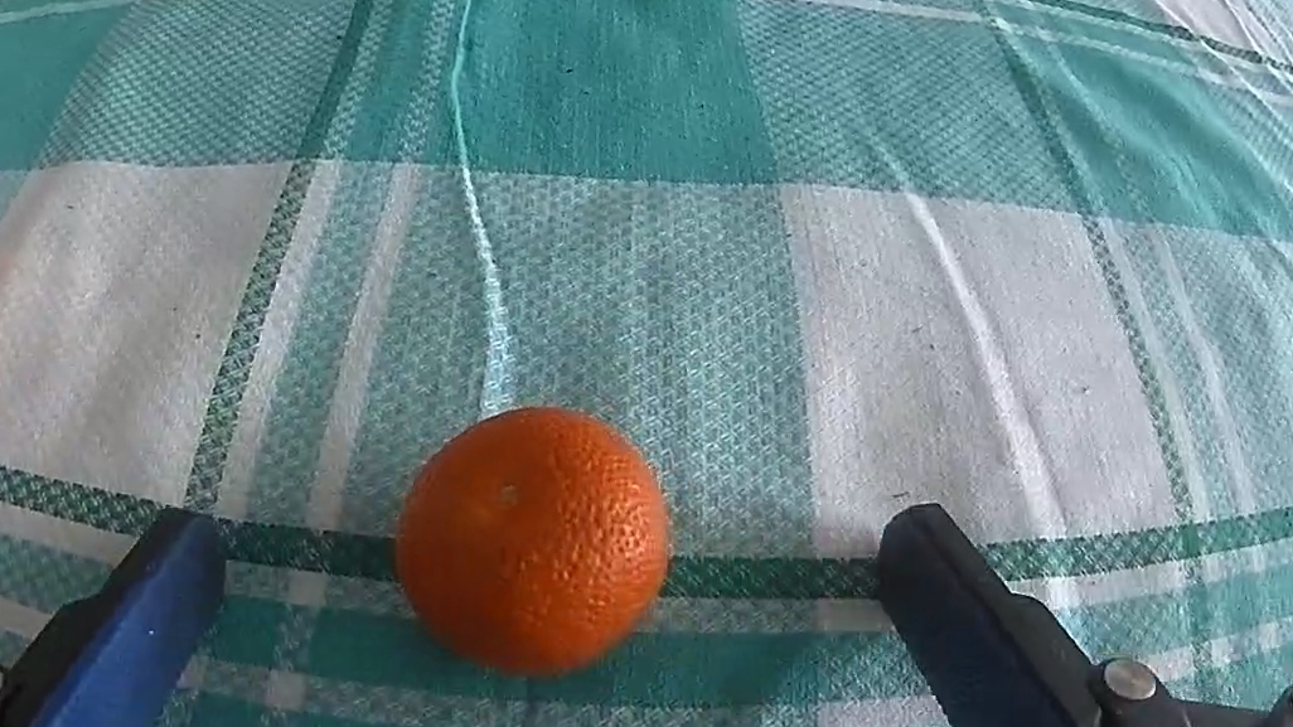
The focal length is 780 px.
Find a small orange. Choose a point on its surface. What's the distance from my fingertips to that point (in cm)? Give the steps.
Where the fingertips would meet: at (554, 505), depth ≈ 12.9 cm
Small orange: at (532, 538), depth ≈ 8.5 cm
Forward = object depth − fingertip depth = 8.5 − 12.9 = -4.4 cm
Right of the fingertips ≈ -0.3 cm
Down from the fingertips ≈ -0.9 cm
Straight-line distance = √(forward² + right² + down²) = √((-4.4)² + (-0.3)² + (-0.9)²) = 4.5 cm
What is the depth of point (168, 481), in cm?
11.4
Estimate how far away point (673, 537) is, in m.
0.109
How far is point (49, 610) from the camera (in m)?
0.099
